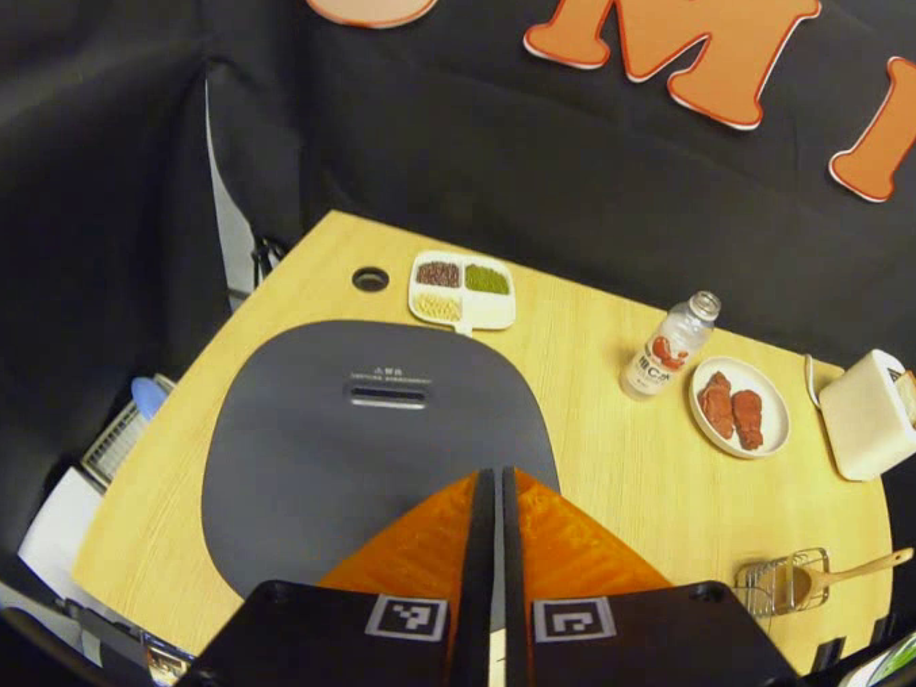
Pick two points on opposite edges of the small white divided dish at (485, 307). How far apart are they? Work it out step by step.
Physical size ≈ 16.5 cm
Edges: (409, 287), (514, 300)
Size in the image = sqrt((514 - 409)^2 + (300 - 287)^2) = 106 px
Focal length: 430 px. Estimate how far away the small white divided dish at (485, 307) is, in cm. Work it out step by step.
Depth = focal length * physical size / size in the image = 430 * 16.5 / 106 = 66.9 cm
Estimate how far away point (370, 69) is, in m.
0.628
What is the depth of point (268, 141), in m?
0.808
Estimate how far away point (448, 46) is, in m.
0.565
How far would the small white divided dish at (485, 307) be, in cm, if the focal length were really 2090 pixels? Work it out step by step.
Depth = focal length * physical size / size in the image = 2090 * 16.5 / 106 = 325.3 cm
